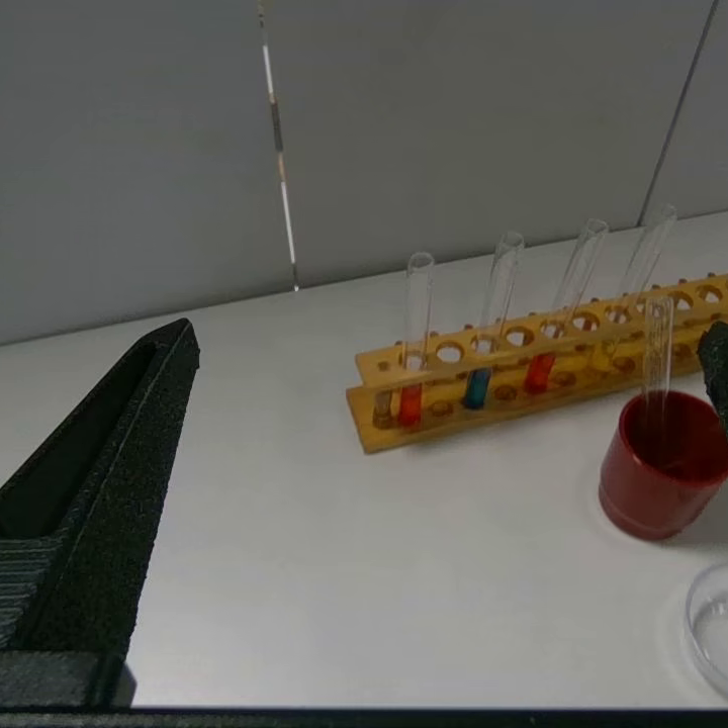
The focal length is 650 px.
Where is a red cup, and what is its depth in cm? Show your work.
Location: (642, 496)
Opposite edges: (643, 538), (693, 398)
Size in pixels = √((693 − 643)² + (538 − 398)²) = 149 px
True size ≈ 10.8 cm
Distance from the camera = focal length × true size / size in pixels = 650 × 10.8 / 149 = 47.1 cm
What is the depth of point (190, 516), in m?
0.496
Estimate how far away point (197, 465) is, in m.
0.525
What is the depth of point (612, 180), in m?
0.712
